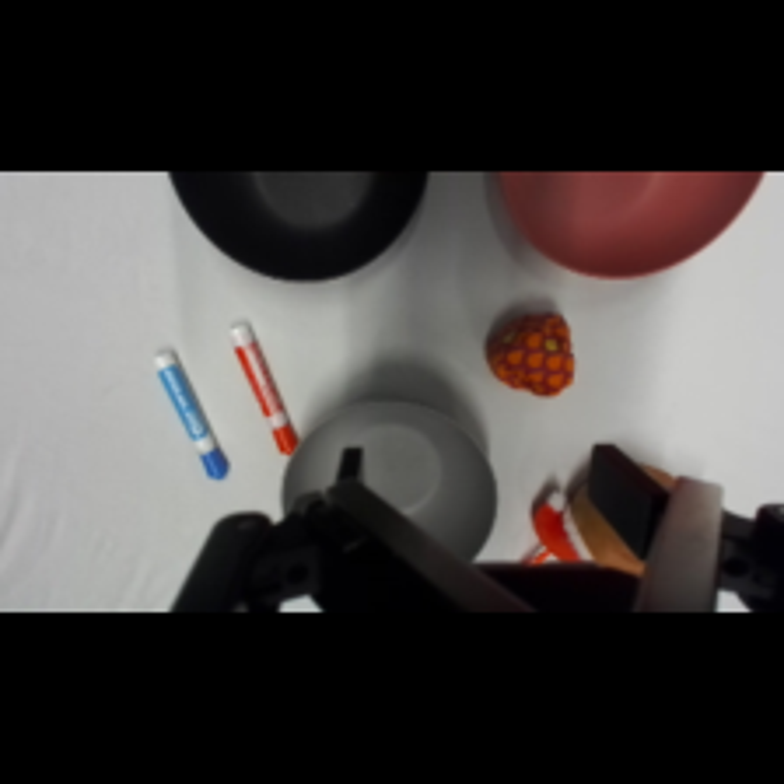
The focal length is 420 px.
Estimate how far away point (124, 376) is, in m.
0.38
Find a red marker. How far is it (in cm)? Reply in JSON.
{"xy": [264, 390], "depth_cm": 36.4}
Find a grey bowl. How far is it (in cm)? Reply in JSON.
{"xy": [404, 470], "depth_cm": 39.2}
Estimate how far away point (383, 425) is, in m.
0.38
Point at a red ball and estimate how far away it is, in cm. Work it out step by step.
Pixel: (530, 351)
Endpoints: (488, 353), (572, 353)
Size in the image = 572 - 488 = 84 px
True size ~ 6.0 cm
Depth = focal length * true size / size in the image = 420 * 6.0 / 84 = 30.0 cm
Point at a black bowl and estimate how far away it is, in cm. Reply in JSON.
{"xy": [299, 250], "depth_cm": 33.2}
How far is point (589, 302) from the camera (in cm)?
35.2
